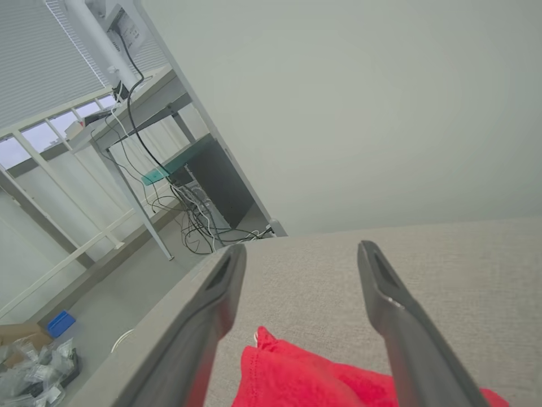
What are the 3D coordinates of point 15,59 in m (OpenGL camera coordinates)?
(-1.572, 0.884, -1.867)

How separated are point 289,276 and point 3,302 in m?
2.197

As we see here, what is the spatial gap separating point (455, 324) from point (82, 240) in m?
2.429

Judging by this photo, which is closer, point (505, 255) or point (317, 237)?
point (505, 255)

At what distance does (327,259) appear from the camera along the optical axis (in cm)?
38.7

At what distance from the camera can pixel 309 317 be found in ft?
0.987

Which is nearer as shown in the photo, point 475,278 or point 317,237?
point 475,278

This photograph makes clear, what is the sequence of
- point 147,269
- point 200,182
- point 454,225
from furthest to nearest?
point 147,269 → point 200,182 → point 454,225

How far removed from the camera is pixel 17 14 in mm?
1886

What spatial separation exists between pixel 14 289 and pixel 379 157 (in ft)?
7.465

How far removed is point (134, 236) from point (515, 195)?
8.089ft

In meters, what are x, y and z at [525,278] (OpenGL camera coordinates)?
(0.222, -0.064, -0.215)

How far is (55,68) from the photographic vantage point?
6.600ft

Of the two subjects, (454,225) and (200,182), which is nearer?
(454,225)

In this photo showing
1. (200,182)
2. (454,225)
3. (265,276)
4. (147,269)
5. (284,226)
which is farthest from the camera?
(147,269)

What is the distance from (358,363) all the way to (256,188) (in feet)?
2.345

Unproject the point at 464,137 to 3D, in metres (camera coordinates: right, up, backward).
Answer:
(0.364, 0.126, -0.501)

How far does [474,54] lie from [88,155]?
2405 millimetres

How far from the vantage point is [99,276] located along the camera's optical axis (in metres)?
2.113

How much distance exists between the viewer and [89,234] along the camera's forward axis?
2.147m

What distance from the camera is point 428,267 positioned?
0.281 metres

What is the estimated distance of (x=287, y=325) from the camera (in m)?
0.308

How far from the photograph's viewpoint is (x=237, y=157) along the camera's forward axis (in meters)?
0.868
